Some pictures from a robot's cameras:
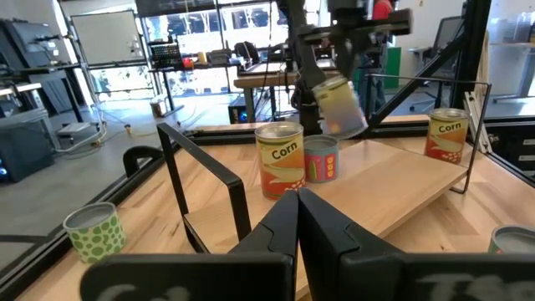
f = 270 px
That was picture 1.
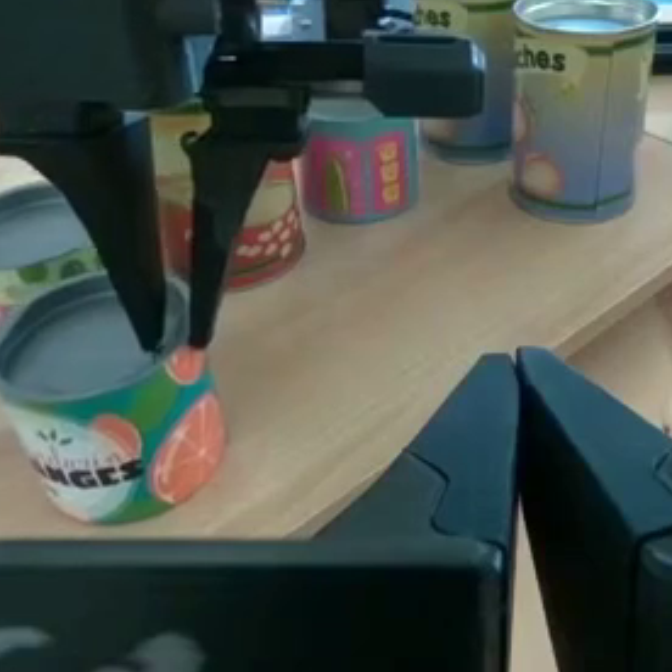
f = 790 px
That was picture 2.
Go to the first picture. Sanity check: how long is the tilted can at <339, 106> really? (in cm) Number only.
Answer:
10.9
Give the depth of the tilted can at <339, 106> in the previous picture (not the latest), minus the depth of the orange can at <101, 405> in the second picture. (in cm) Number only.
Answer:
23.7
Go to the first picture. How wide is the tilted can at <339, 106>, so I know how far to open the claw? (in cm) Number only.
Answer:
6.1
